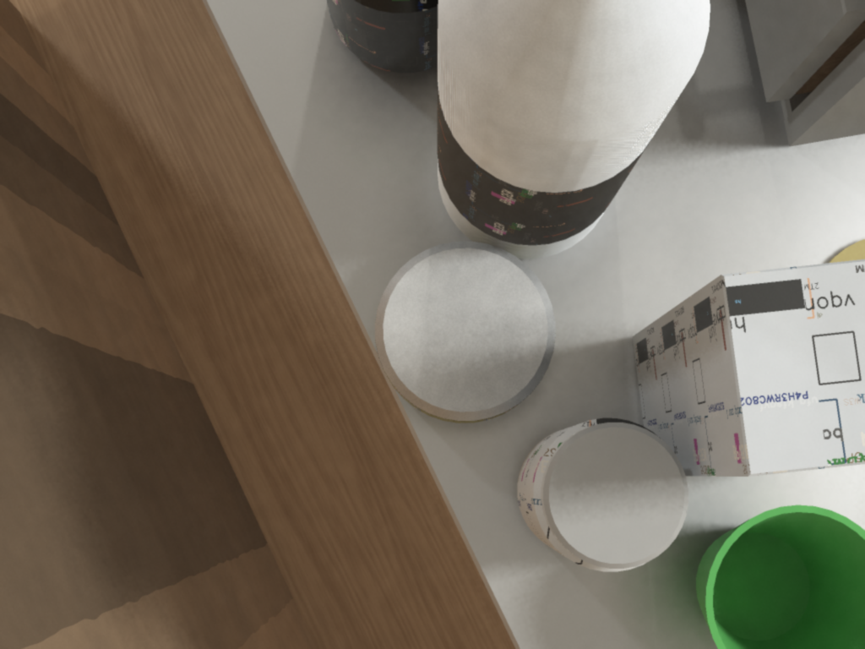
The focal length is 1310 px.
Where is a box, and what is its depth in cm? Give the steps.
Position in the image: (760, 372)
Endpoints: (745, 272), (767, 474)
Size in the image = √((767 − 745)² + (474 − 272)²) = 203 px
Physical size ≈ 6.8 cm
Depth = focal length × physical size ÷ size in the image = 1310 × 6.8 ÷ 203 = 43.9 cm
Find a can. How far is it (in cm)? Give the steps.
Position in the image: (465, 331)
Endpoints: (388, 377), (543, 284)
Size in the image = √((543 − 388)² + (377 − 284)²) = 181 px
Physical size ≈ 8.5 cm
Depth = focal length × physical size ÷ size in the image = 1310 × 8.5 ÷ 181 = 61.5 cm
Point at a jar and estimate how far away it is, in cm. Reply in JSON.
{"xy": [604, 493], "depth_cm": 50.3}
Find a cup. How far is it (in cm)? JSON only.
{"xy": [786, 582], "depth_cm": 62.6}
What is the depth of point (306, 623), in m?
1.396
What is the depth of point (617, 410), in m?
0.640
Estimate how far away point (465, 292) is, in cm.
61.1
